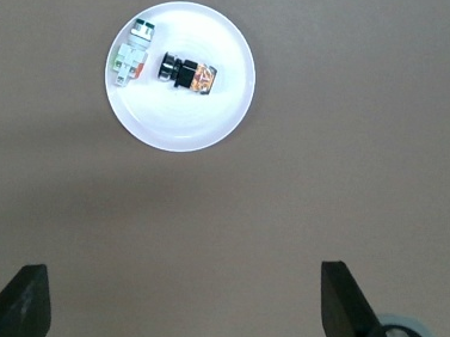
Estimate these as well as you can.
What's the minimum gripper opening that fits around the plate at 171,118? I need it in inches.
7.2

How far away from the viewer does the plate at 171,118 sit? I need it in inches.
23.2

